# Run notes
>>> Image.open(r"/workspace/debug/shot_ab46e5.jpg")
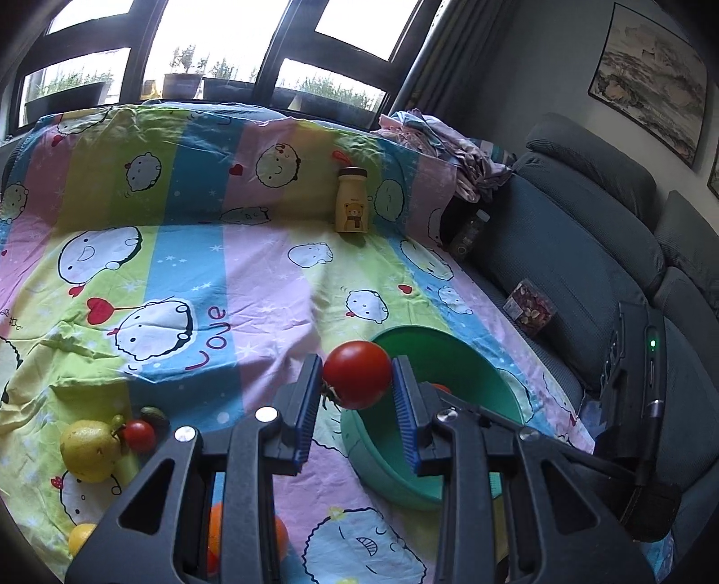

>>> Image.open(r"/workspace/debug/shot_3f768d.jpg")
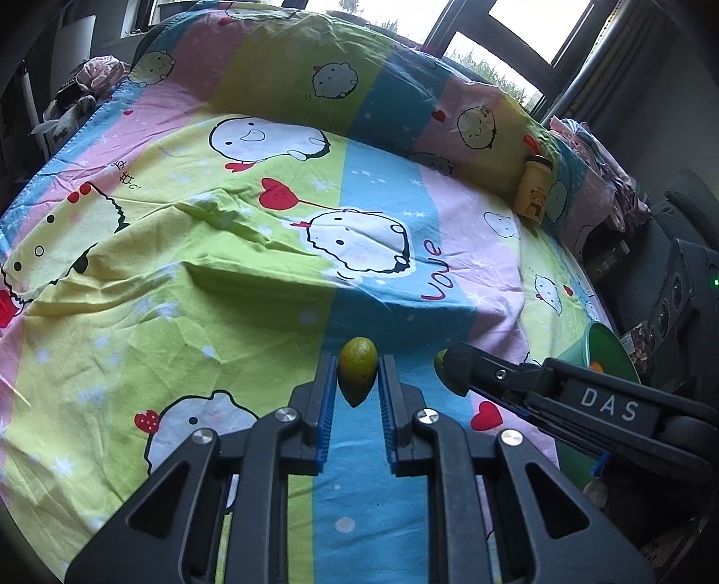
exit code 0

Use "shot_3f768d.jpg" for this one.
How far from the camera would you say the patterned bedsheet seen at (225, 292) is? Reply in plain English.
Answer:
Maybe 15.6 cm.
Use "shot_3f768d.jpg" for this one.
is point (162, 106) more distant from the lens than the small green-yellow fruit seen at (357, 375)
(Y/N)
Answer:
Y
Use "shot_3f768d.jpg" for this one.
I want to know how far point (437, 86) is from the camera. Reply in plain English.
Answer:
Estimated at 38.5 cm.
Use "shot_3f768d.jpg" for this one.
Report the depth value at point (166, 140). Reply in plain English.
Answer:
Maybe 22.4 cm.
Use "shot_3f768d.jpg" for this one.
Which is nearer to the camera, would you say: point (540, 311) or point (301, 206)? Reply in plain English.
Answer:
It looks like point (301, 206) is nearer.
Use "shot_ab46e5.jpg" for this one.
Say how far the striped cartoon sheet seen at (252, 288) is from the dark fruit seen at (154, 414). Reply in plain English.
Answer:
approx 21.4 cm
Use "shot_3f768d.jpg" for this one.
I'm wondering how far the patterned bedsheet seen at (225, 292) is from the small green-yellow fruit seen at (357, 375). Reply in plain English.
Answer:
9.9 cm or so.
